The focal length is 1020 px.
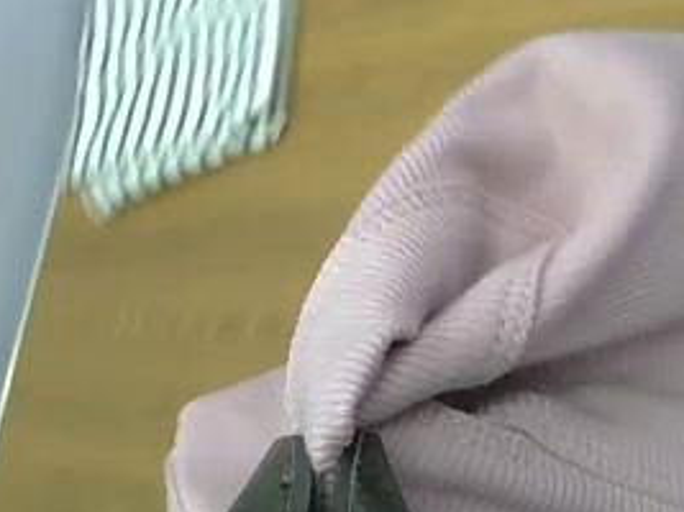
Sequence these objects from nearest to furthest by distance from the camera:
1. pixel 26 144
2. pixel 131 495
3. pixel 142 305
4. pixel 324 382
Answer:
pixel 324 382 → pixel 131 495 → pixel 142 305 → pixel 26 144

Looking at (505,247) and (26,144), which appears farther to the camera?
(26,144)

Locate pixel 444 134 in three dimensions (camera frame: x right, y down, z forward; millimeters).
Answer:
(16, -18, 156)

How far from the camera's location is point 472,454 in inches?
5.88

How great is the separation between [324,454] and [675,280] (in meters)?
0.062

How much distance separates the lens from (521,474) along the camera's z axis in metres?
0.150

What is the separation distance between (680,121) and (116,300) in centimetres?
67.9

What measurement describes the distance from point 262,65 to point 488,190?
60.7 cm

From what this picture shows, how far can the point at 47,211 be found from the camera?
35.22 inches

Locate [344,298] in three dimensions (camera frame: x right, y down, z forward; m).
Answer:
(0.000, 0.006, 0.144)

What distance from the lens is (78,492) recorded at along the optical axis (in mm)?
741

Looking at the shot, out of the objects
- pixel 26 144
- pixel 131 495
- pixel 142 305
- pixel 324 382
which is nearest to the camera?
pixel 324 382

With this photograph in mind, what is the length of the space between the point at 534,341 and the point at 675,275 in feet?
0.082

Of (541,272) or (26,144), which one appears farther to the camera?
(26,144)

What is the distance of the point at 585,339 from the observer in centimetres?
15.4

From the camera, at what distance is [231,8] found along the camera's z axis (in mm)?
786

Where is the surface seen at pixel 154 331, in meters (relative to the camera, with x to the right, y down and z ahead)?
(-0.137, 0.057, 0.749)

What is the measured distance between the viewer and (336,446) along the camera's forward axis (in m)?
0.133

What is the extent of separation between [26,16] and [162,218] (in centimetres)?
23.7

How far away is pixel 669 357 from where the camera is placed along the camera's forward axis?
0.543ft

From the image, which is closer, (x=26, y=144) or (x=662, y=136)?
(x=662, y=136)

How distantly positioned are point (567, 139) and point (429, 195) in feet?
0.076

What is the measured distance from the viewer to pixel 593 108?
15.3cm
